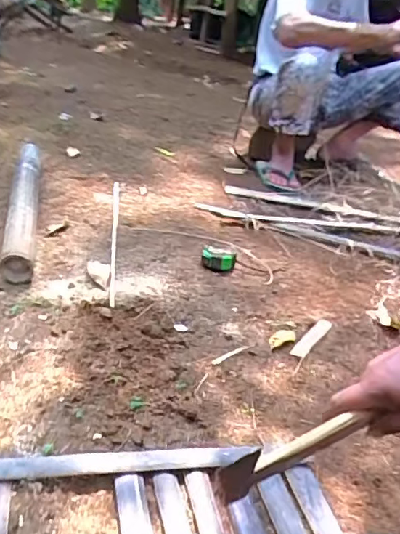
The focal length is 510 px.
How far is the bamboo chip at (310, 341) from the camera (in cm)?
96.4
